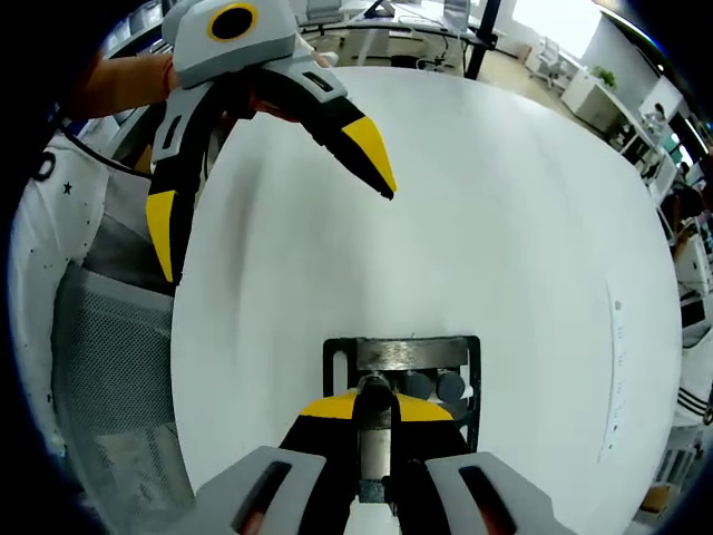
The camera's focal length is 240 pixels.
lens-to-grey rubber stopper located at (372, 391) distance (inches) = 4.5
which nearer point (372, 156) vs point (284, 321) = point (372, 156)
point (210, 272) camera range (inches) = 8.3
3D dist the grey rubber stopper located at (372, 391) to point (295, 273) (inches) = 5.3
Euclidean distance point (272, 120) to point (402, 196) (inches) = 9.5
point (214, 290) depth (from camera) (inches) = 8.1
